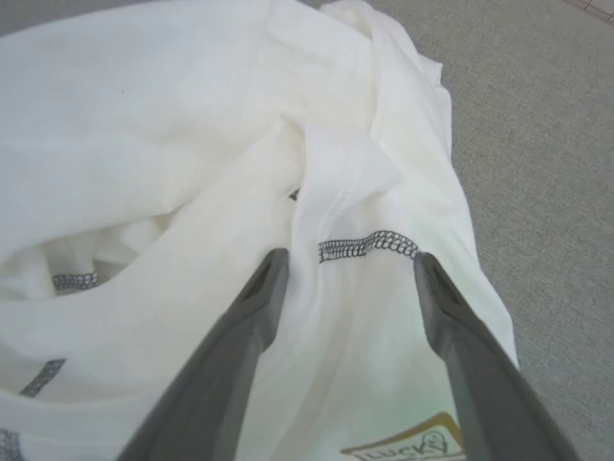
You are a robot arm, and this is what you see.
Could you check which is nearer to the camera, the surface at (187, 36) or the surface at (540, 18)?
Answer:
surface at (187, 36)
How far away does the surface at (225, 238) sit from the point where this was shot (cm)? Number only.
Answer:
11.4
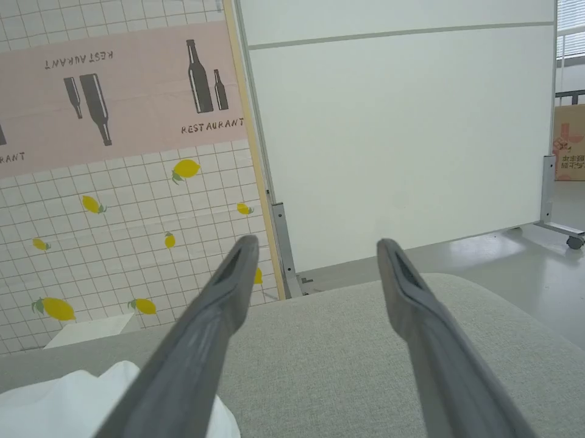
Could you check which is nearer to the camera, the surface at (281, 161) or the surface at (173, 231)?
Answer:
surface at (173, 231)
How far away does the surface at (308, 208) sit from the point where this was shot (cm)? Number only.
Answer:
108.7
